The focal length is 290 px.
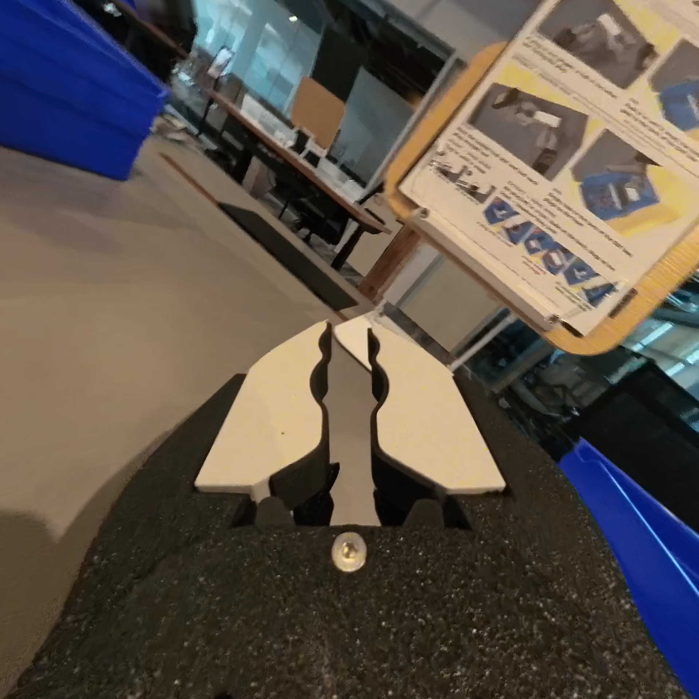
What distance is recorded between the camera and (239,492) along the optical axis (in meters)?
0.061

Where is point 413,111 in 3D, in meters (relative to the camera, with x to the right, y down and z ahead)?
(0.733, -2.717, 3.344)

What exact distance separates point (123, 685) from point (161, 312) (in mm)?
211

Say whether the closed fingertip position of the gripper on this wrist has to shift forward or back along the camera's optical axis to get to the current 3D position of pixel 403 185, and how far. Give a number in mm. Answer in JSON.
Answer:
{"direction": "forward", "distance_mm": 217}

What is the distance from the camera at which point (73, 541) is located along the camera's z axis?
0.101 meters

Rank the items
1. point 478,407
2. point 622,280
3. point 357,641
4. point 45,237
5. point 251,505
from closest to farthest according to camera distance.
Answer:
point 357,641 < point 251,505 < point 478,407 < point 45,237 < point 622,280

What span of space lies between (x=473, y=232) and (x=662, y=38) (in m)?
0.279

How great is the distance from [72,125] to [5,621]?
1.130ft

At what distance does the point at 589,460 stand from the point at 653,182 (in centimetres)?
31.5

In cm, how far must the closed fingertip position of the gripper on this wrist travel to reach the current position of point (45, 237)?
21.5

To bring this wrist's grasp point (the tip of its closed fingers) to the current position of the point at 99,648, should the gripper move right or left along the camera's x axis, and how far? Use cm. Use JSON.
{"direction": "left", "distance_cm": 3.3}

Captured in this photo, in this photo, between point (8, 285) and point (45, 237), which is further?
point (45, 237)

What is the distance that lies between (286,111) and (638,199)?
186.86 inches

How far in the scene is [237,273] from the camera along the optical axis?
0.320 meters

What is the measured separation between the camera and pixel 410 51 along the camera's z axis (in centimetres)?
322.4

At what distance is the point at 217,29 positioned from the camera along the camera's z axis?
3.910m

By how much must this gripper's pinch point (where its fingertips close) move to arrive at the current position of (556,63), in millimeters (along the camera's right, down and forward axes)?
(235, -314, 190)

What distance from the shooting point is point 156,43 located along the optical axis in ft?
7.830

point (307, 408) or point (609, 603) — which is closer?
point (609, 603)

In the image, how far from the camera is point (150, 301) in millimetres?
208

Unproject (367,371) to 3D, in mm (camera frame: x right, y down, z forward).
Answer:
(21, 25, 337)

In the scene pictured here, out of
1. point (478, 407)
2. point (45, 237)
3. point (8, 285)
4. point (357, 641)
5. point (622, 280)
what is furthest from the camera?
point (622, 280)

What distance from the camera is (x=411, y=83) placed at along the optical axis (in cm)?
329.0

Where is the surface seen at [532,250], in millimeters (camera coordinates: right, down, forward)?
(215, -116, 343)

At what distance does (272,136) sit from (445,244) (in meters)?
2.033

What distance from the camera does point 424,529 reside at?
0.051 meters

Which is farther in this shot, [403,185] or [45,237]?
[403,185]
